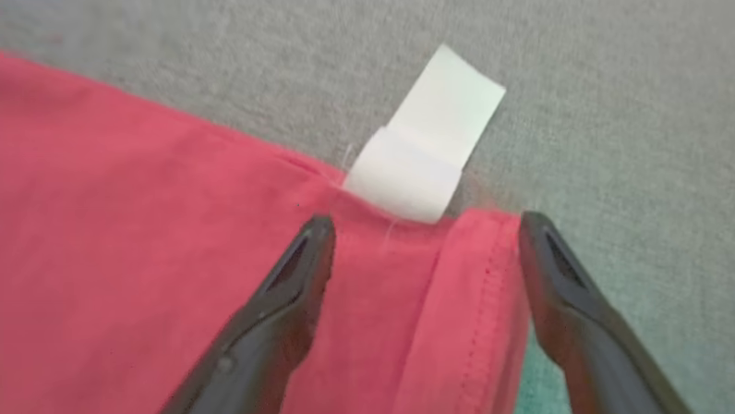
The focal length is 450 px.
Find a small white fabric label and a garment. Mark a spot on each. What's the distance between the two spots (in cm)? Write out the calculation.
Small white fabric label: at (406, 169), depth ≈ 12.0 cm
Garment: at (62, 222), depth ≈ 10.2 cm
Gap in the image plane ≈ 7.9 cm
Depth gap = 12.0 − 10.2 = 1.8 cm
Total distance = √(gap in the image plane² + depth gap²) = √(7.9² + 1.8²) = 8.1 cm
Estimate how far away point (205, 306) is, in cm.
10.2
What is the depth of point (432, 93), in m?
0.140
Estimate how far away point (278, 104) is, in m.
0.127
